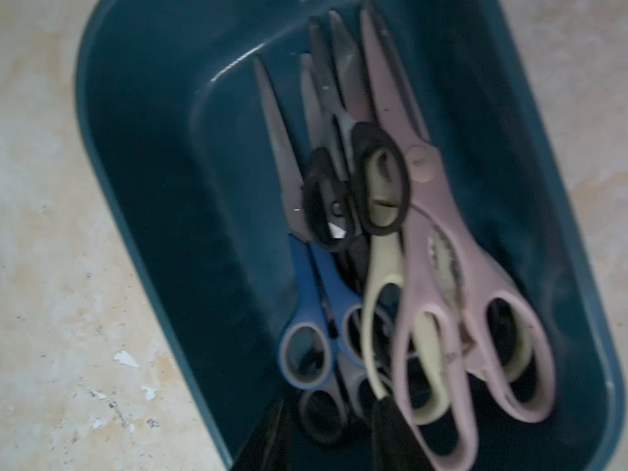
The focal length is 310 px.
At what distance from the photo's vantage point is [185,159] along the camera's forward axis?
18.4 centimetres

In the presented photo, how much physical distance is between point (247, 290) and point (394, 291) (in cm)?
9.3

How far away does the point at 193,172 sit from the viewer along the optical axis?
0.187 meters

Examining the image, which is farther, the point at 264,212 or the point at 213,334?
the point at 264,212

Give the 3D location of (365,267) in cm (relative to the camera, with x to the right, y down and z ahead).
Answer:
(2.7, 1.6, 16.3)

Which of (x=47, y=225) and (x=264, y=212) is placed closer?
(x=264, y=212)

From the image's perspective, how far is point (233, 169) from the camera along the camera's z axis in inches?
7.51

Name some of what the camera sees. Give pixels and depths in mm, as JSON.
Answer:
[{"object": "storage box", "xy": [97, 161], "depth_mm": 132}]

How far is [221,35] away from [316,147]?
3.03 inches

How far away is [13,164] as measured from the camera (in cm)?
22.0

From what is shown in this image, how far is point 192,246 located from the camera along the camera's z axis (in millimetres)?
169

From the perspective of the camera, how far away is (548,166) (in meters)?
0.105

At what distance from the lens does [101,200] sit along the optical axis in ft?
0.692

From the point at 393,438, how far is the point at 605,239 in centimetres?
16.4

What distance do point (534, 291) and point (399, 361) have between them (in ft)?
0.223

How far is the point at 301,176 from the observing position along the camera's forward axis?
17.6 cm

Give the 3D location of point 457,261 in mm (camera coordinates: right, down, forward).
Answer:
(65, 11, 139)
